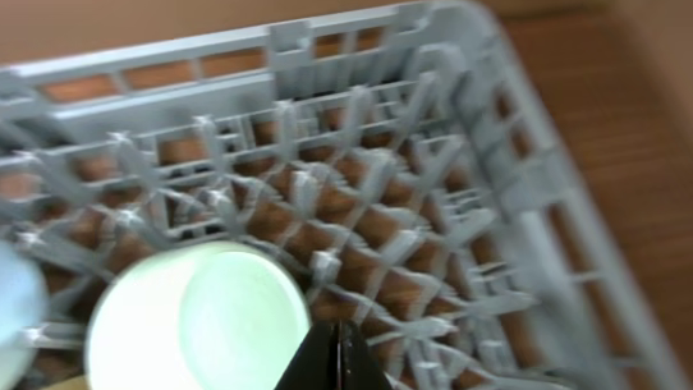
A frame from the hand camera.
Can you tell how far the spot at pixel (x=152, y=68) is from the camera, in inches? The camera is 11.7 inches from the spot at pixel (x=152, y=68).
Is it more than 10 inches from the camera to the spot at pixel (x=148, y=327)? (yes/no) No
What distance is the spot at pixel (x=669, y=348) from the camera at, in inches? About 13.4 inches from the camera.
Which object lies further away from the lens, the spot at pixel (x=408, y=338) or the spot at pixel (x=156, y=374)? That's the spot at pixel (x=408, y=338).
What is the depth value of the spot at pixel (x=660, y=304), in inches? Close to 13.9 inches.
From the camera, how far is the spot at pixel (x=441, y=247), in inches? Around 13.1 inches.
